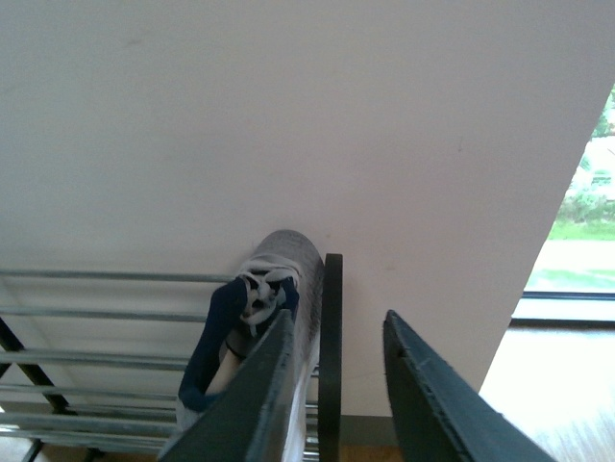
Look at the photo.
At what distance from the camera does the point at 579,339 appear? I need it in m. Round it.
Around 1.03 m.

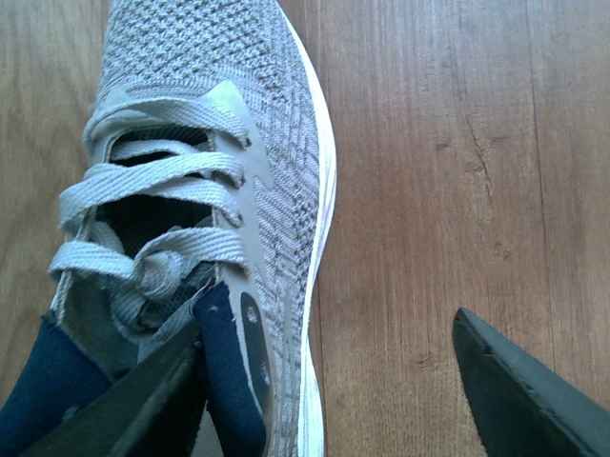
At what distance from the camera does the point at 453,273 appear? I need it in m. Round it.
Around 0.18 m.

